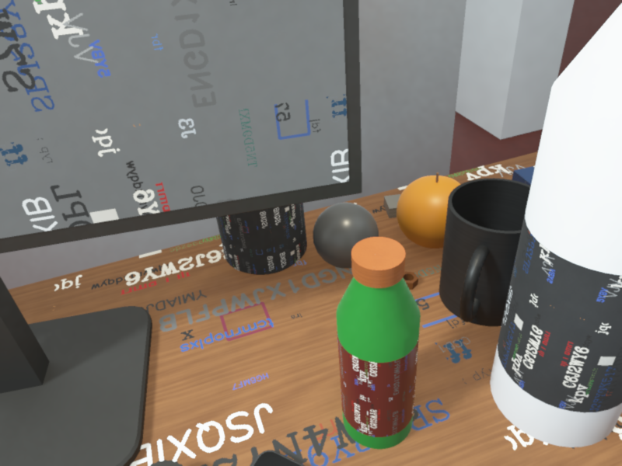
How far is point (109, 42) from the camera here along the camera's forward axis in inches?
10.46

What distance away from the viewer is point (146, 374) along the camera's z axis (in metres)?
0.416

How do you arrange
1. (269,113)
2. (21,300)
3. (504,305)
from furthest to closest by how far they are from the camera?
(21,300) > (504,305) > (269,113)

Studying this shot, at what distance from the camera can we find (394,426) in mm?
342

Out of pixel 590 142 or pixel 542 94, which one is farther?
pixel 542 94

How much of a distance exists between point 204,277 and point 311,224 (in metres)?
0.138

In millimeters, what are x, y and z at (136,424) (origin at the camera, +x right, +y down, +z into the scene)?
(-129, 142, 375)

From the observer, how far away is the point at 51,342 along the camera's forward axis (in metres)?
0.448

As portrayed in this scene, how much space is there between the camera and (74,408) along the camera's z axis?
1.283 ft

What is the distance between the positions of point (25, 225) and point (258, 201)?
0.146 m

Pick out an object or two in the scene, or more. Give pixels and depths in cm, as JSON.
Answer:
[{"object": "nut", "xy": [412, 279], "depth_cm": 49.0}, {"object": "bottle", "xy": [378, 346], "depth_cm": 29.3}, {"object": "mug", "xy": [484, 244], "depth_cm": 39.2}, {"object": "ball", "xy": [342, 232], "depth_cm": 47.3}]

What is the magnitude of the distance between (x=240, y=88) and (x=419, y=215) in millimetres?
255

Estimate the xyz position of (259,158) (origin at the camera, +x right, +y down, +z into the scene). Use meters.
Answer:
(-0.033, -0.047, 0.320)

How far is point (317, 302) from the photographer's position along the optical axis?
1.570 feet

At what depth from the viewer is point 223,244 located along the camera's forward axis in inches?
20.23

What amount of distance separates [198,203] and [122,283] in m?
0.237

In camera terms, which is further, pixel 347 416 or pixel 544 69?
pixel 544 69

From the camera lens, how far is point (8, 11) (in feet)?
0.817
